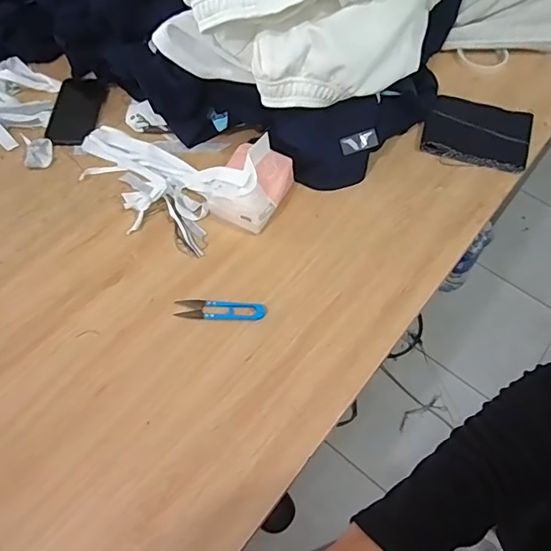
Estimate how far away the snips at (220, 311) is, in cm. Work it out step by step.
Endpoints: (176, 305), (267, 310)
Actual size ≈ 12.3 cm
Size in the image = √((267 - 176)² + (310 - 305)²) = 91 px
Focal length ≈ 490 px
Depth = focal length · actual size / size in the image = 490 · 12.3 / 91 = 66.2 cm
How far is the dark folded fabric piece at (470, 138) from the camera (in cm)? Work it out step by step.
Endpoints: (424, 122), (529, 144)
Actual size ≈ 18.5 cm
Size in the image = √((529 - 424)² + (144 - 122)²) = 107 px
Depth = focal length · actual size / size in the image = 490 · 18.5 / 107 = 84.7 cm
